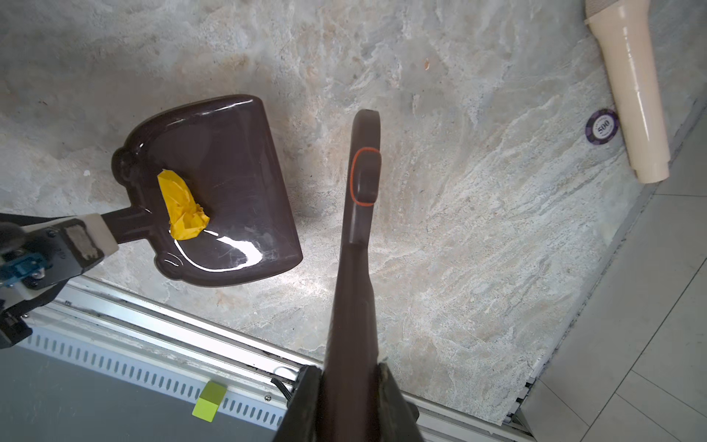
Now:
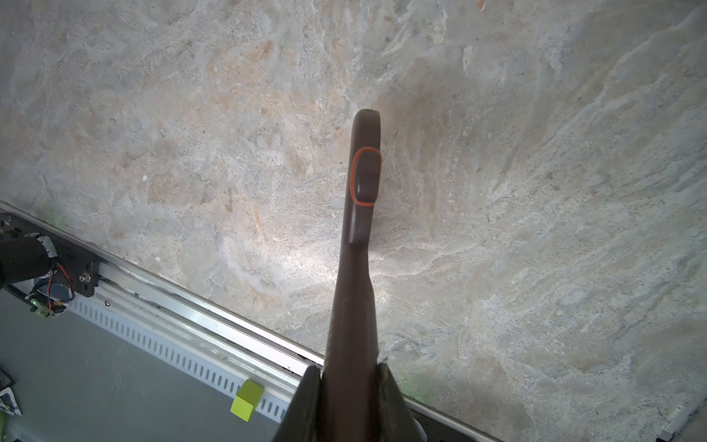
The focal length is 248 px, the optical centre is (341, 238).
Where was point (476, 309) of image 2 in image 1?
[416, 300]
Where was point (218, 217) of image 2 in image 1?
hidden
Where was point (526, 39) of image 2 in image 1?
[455, 97]
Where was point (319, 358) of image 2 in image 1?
[287, 353]
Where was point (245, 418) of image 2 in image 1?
[209, 419]
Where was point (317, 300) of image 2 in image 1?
[284, 299]
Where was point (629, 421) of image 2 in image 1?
[511, 372]
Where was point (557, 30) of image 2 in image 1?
[475, 95]
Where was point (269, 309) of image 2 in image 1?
[234, 310]
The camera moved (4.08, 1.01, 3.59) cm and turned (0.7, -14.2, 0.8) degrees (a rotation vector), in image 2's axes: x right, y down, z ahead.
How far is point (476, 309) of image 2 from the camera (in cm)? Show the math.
Same point in image 1: (416, 300)
Lens distortion: small
Corrected for the turn = (416, 300) rotated by (-0.7, 14.2, -0.8) degrees = (492, 309)
Shift in x = 492 - 476 = 16 px
Pixels from centre = 492 - 341 = 151 px
Depth = (focal length * move right - pixels from centre * move ahead) / shift = (248 * 4.08 - 151 * 3.59) / 16 = (1011.84 - 542.09) / 16 = 469.75 / 16 = 29.4 cm
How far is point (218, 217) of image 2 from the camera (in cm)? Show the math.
Same point in image 1: hidden, so can't triangulate
Estimated depth ≈ 33.7 cm
